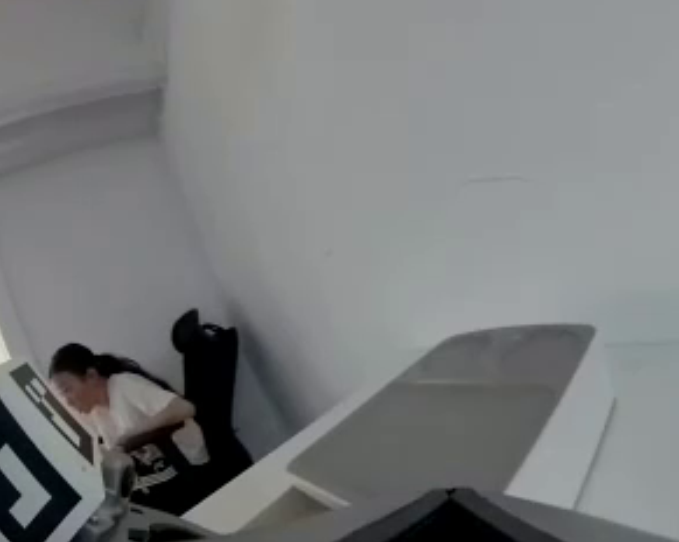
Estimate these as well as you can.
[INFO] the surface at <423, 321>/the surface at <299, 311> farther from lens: The surface at <299, 311>.
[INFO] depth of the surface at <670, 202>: 255 mm.
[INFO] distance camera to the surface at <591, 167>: 318 mm.
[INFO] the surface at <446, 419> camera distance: 247 mm.
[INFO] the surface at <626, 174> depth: 288 mm.
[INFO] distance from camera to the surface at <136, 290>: 1738 mm.
